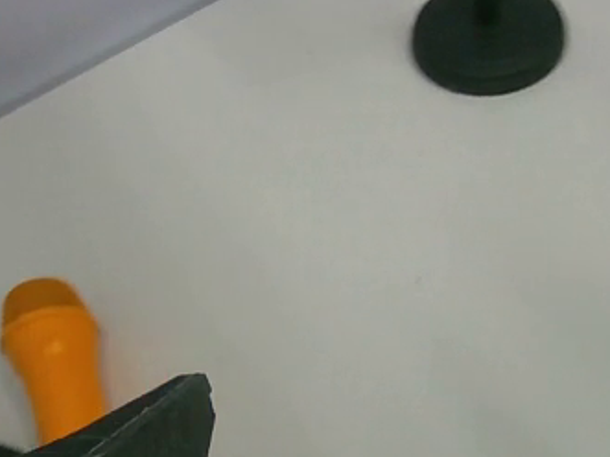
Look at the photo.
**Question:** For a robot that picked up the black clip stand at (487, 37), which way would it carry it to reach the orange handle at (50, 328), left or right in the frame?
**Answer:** left

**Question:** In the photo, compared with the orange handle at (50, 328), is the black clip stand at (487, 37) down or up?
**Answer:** up

